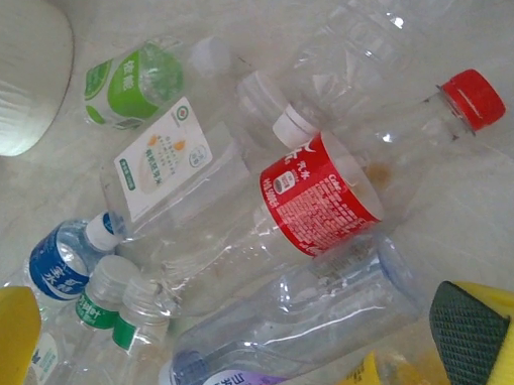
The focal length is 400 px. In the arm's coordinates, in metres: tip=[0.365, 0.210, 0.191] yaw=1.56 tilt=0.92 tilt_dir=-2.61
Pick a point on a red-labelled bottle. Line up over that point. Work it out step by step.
Red-labelled bottle: at (319, 194)
Going straight down, the gripper lands at: (388, 286)
Gap right in the picture ≈ -0.024 m
Gap up in the picture ≈ 0.048 m
Picture right, in the arm's axes = (cos(yaw), sin(yaw)) = (cos(1.56), sin(1.56)) = (0.011, 1.000)
Picture up, in the arm's axes = (-sin(yaw), cos(yaw)) = (-1.000, 0.011)
Move = gap right × picture right + gap up × picture up = -0.024 × (0.011, 1.000) + 0.048 × (-1.000, 0.011) = (-0.048, -0.023) m
Goal = tip + move = (0.365, 0.210) + (-0.048, -0.023) = (0.317, 0.187) m
Length of the move = √((-0.048)² + (-0.023)²) = 0.053 m
Lined up to begin with (within 0.02 m)? 0.053 ≥ 0.02, so no
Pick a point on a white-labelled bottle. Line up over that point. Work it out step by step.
White-labelled bottle: at (158, 159)
Going straight down, the gripper lands at: (388, 286)
Gap right in the picture ≈ -0.153 m
Gap up in the picture ≈ 0.091 m
Picture right, in the arm's axes = (cos(yaw), sin(yaw)) = (cos(1.56), sin(1.56)) = (0.011, 1.000)
Picture up, in the arm's axes = (-sin(yaw), cos(yaw)) = (-1.000, 0.011)
Move = gap right × picture right + gap up × picture up = -0.153 × (0.011, 1.000) + 0.091 × (-1.000, 0.011) = (-0.093, -0.152) m
Goal = tip + move = (0.365, 0.210) + (-0.093, -0.152) = (0.272, 0.058) m
Length of the move = √((-0.093)² + (-0.152)²) = 0.178 m
Lined up to begin with (within 0.02 m)? 0.178 ≥ 0.02, so no
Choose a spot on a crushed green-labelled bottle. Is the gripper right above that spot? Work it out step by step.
Crushed green-labelled bottle: at (122, 85)
Going straight down, the gripper lands at: (388, 286)
Gap right in the picture ≈ -0.192 m
Gap up in the picture ≈ 0.163 m
Picture right, in the arm's axes = (cos(yaw), sin(yaw)) = (cos(1.56), sin(1.56)) = (0.011, 1.000)
Picture up, in the arm's axes = (-sin(yaw), cos(yaw)) = (-1.000, 0.011)
Move = gap right × picture right + gap up × picture up = -0.192 × (0.011, 1.000) + 0.163 × (-1.000, 0.011) = (-0.165, -0.190) m
Goal = tip + move = (0.365, 0.210) + (-0.165, -0.190) = (0.200, 0.020) m
Length of the move = √((-0.165)² + (-0.190)²) = 0.252 m
Lined up (within 0.02 m)? 0.252 ≥ 0.02, so no
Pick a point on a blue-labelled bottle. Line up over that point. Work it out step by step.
Blue-labelled bottle: at (62, 259)
Going straight down, the gripper lands at: (388, 286)
Gap right in the picture ≈ -0.258 m
Gap up in the picture ≈ 0.020 m
Picture right, in the arm's axes = (cos(yaw), sin(yaw)) = (cos(1.56), sin(1.56)) = (0.011, 1.000)
Picture up, in the arm's axes = (-sin(yaw), cos(yaw)) = (-1.000, 0.011)
Move = gap right × picture right + gap up × picture up = -0.258 × (0.011, 1.000) + 0.020 × (-1.000, 0.011) = (-0.023, -0.258) m
Goal = tip + move = (0.365, 0.210) + (-0.023, -0.258) = (0.342, -0.048) m
Length of the move = √((-0.023)² + (-0.258)²) = 0.259 m
Lined up to begin with (within 0.02 m)? 0.259 ≥ 0.02, so no
